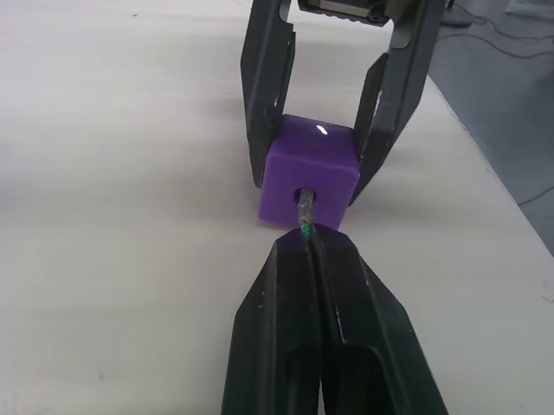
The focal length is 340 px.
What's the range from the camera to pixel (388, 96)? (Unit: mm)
105 mm
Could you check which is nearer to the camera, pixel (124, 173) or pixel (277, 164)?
pixel (277, 164)
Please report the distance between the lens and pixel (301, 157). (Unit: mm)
107 mm
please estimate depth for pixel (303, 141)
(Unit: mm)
114 mm
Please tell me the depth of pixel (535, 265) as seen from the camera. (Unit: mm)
125 mm
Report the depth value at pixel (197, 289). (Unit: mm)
106 mm
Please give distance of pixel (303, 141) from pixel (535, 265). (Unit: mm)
98 mm
